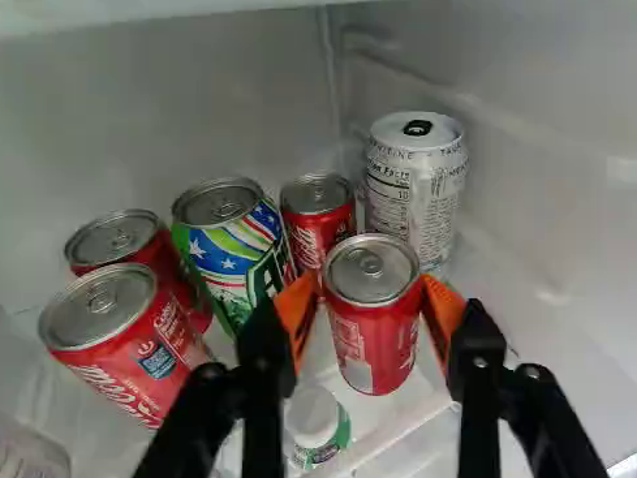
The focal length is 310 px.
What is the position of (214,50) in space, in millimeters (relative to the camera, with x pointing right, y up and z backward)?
(-93, 172, -297)

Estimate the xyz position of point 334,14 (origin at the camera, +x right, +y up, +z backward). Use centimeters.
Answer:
(1.5, 21.4, -29.1)

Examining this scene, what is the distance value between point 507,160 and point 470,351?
0.111 metres

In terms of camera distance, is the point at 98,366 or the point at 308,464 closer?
the point at 98,366

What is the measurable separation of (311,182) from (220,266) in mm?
89

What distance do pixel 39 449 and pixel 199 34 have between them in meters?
0.313

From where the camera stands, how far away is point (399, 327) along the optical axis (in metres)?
0.168

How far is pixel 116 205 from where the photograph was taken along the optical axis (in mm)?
345

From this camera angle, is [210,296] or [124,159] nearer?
[210,296]

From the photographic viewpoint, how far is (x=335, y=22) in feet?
0.965

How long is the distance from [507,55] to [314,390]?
0.845 feet

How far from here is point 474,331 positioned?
0.120 meters

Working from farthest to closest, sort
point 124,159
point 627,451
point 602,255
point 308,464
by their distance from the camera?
point 124,159
point 308,464
point 627,451
point 602,255

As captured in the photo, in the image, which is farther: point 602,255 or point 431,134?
point 431,134

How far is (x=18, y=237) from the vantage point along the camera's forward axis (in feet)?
1.071

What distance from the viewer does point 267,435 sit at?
10.3 centimetres

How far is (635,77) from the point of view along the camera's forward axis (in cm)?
9.6

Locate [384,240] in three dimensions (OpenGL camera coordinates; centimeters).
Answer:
(3.8, -0.1, -17.4)

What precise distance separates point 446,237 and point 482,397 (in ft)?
0.381

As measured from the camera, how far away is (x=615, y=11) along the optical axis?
0.311 ft

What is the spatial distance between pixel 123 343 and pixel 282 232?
0.335 feet

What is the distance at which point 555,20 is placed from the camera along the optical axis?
11.5 cm

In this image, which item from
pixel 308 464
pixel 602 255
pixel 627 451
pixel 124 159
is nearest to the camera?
pixel 602 255
